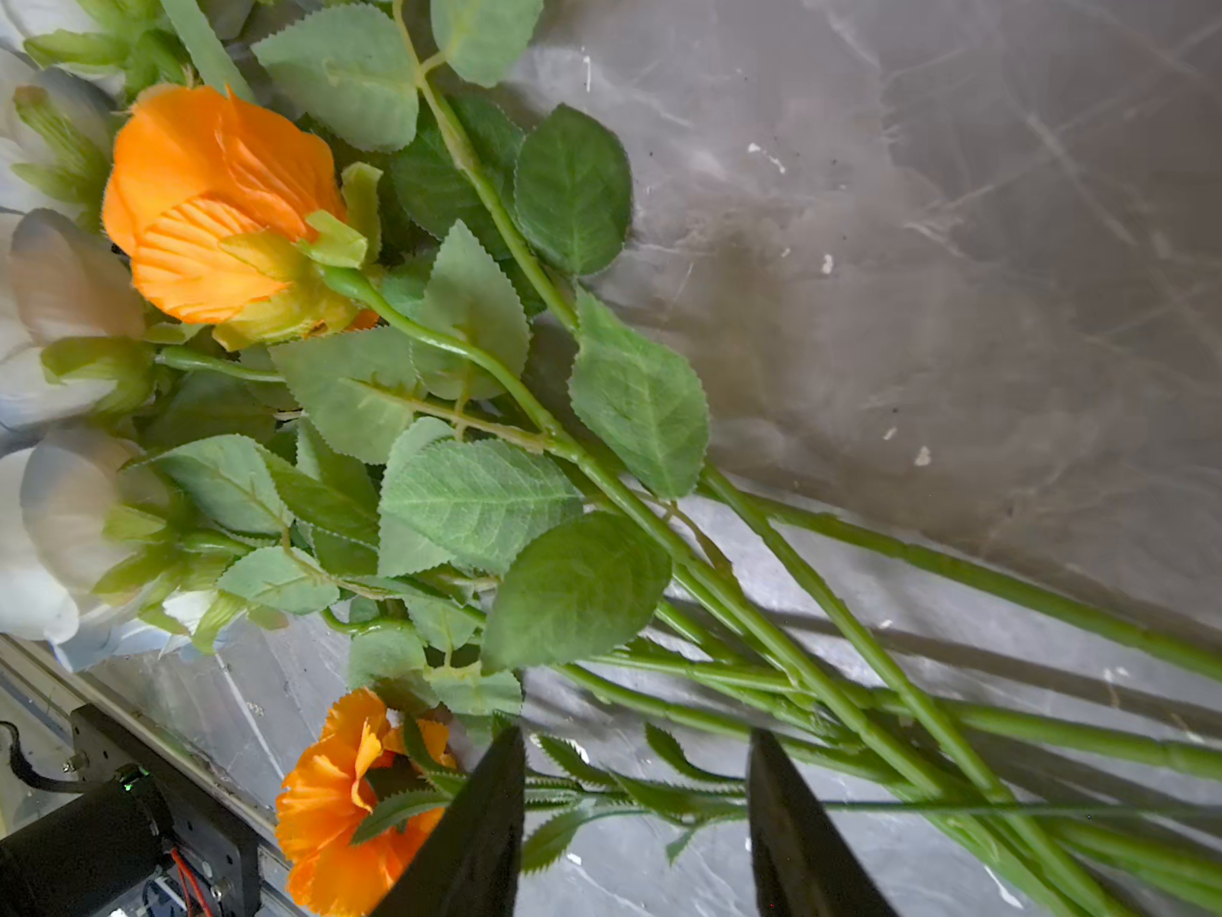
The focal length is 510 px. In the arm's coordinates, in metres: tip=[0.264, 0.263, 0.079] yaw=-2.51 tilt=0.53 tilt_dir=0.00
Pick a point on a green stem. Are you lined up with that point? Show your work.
Green stem: pixel (974, 578)
Spot straight below the gripper: (721, 615)
Error right in the image ≈ 0.061 m
Error up in the image ≈ 0.020 m
Image right, in the arm's axes = (cos(yaw), sin(yaw)) = (cos(-2.51), sin(-2.51)) = (-0.807, -0.590)
Image up, in the arm's axes = (-sin(yaw), cos(yaw)) = (0.590, -0.807)
Move = error right × image right + error up × image up = 0.061 × (-0.807, -0.590) + 0.020 × (0.590, -0.807) = (-0.037, -0.052) m
Target = tip + move = (0.264, 0.263) + (-0.037, -0.052) = (0.227, 0.211) m
Length of the move = √((-0.037)² + (-0.052)²) = 0.064 m
Lined up (within 0.02 m)? 0.064 ≥ 0.02, so no
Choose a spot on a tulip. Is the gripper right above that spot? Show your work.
Tulip: pixel (37, 131)
Spot straight below the gripper: (721, 615)
Error right in the image ≈ -0.238 m
Error up in the image ≈ 0.142 m
Image right, in the arm's axes = (cos(yaw), sin(yaw)) = (cos(-2.51), sin(-2.51)) = (-0.807, -0.590)
Image up, in the arm's axes = (-sin(yaw), cos(yaw)) = (0.590, -0.807)
Move = error right × image right + error up × image up = -0.238 × (-0.807, -0.590) + 0.142 × (0.590, -0.807) = (0.276, 0.026) m
Target = tip + move = (0.264, 0.263) + (0.276, 0.026) = (0.540, 0.289) m
Length of the move = √(0.276² + 0.026²) = 0.277 m
Lined up (within 0.02 m)? 0.277 ≥ 0.02, so no
